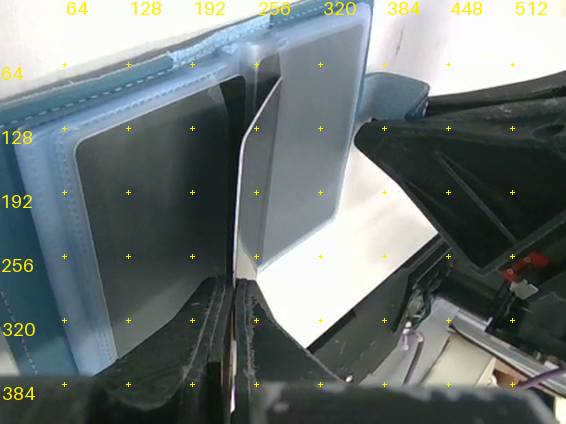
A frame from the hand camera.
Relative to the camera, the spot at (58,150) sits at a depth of 4 inches.
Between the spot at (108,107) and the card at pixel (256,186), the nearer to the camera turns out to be the spot at (108,107).
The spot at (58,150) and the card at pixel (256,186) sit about 3 inches from each other.
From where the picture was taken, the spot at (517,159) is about 7 inches away.
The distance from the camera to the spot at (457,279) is 20 inches.
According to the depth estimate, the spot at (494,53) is 14 inches from the camera.
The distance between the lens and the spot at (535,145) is 7 inches.
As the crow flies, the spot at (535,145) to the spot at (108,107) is 6 inches.
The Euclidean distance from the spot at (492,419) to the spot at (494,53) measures 15 inches.
